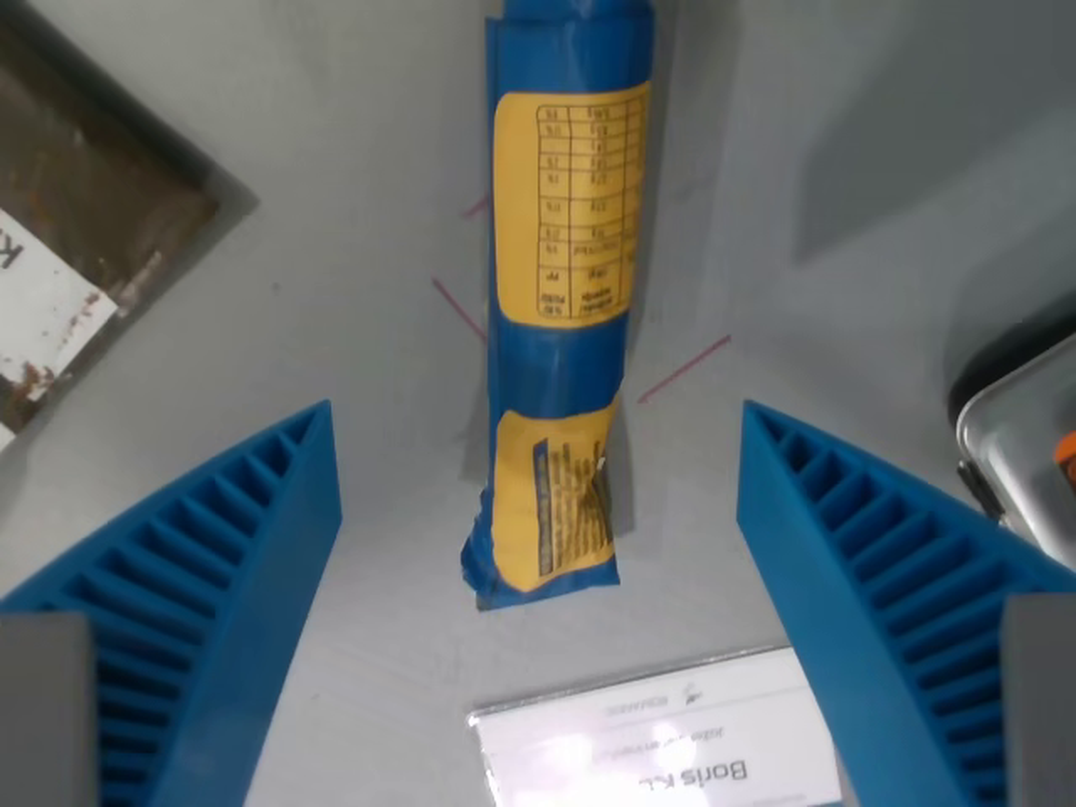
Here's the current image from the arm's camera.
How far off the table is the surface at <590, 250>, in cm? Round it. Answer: 3
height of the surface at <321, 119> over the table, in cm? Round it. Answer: 0
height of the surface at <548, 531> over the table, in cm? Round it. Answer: 3
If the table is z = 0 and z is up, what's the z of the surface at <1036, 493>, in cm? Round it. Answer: 2
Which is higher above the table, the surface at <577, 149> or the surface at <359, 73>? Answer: surface at <577, 149>
